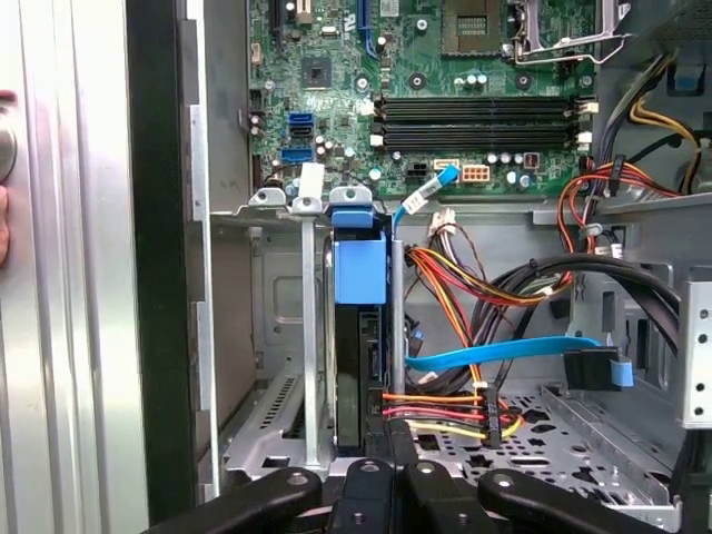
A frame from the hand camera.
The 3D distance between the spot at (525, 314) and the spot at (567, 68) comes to 7.0 inches.
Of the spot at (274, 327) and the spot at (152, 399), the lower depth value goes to the spot at (152, 399).
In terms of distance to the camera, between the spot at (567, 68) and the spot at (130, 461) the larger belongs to the spot at (130, 461).
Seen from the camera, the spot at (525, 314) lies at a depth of 13.3 inches.
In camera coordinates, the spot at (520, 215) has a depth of 13.0 inches.
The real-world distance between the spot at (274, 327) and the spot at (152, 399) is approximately 6.8 inches.
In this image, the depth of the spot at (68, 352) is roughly 13.9 inches.
